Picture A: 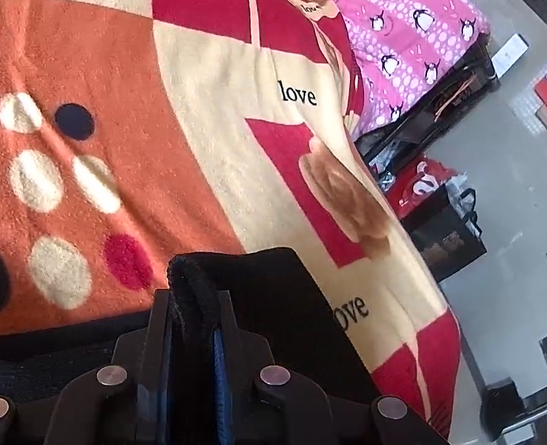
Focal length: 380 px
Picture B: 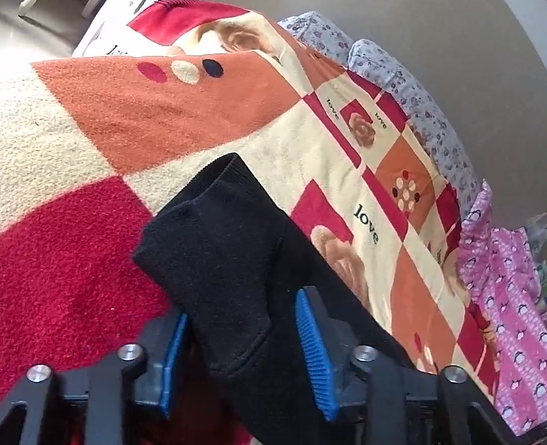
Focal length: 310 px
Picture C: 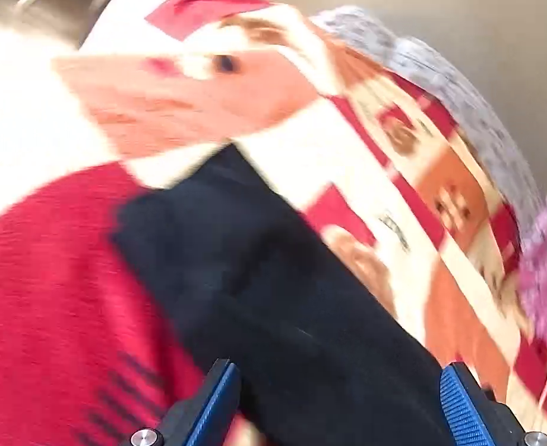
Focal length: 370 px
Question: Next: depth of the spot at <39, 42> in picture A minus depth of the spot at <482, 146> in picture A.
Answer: About -1.444 meters

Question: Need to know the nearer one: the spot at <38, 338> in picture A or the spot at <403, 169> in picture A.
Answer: The spot at <38, 338> in picture A

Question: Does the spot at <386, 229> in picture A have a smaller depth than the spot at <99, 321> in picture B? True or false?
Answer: False

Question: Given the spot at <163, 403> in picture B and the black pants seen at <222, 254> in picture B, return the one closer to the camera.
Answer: The spot at <163, 403> in picture B

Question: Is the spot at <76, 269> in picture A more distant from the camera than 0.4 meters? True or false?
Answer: False

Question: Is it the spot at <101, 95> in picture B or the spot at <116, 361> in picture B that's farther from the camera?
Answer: The spot at <101, 95> in picture B

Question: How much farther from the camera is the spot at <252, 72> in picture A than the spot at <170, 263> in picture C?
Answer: 0.231 meters

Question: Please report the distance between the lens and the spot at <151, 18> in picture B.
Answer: About 0.434 meters

